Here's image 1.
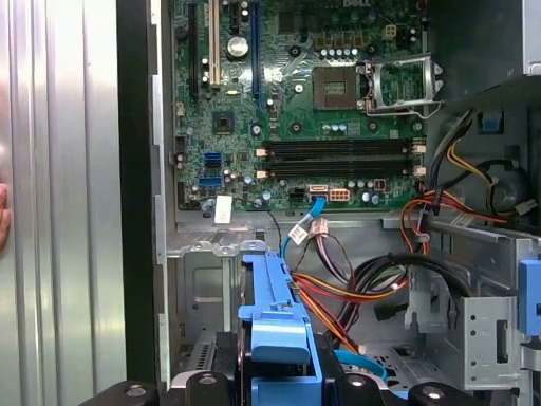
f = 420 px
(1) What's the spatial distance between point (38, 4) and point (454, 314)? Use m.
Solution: About 0.497 metres
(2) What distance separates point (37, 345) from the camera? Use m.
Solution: About 0.430 metres
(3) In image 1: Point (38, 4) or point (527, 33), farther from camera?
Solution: Point (38, 4)
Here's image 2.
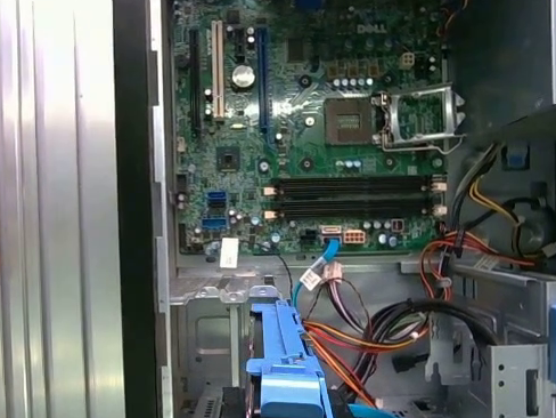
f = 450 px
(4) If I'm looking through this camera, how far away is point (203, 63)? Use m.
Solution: About 0.410 metres
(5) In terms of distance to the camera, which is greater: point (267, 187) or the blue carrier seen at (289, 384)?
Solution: Point (267, 187)
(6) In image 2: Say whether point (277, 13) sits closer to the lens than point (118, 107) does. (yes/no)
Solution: No
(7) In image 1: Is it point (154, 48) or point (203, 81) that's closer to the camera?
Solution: Point (154, 48)
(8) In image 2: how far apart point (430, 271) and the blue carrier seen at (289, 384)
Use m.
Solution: About 0.317 metres
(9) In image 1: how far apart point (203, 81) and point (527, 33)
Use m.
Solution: About 0.264 metres
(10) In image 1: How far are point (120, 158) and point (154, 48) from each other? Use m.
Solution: About 0.073 metres
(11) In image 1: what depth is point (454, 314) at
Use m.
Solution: About 0.358 metres
